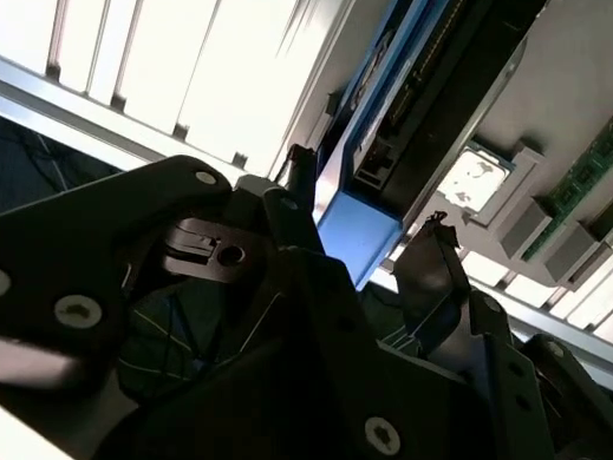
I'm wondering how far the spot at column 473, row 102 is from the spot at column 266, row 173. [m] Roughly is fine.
Somewhere around 0.19 m.
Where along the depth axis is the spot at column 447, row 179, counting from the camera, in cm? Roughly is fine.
About 27 cm from the camera.
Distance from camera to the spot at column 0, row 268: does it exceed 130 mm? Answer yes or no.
no
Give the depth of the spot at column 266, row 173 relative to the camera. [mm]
It's 299 mm away.
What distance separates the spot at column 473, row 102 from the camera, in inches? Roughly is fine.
Depth: 5 in.
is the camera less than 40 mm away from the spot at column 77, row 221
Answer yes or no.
no
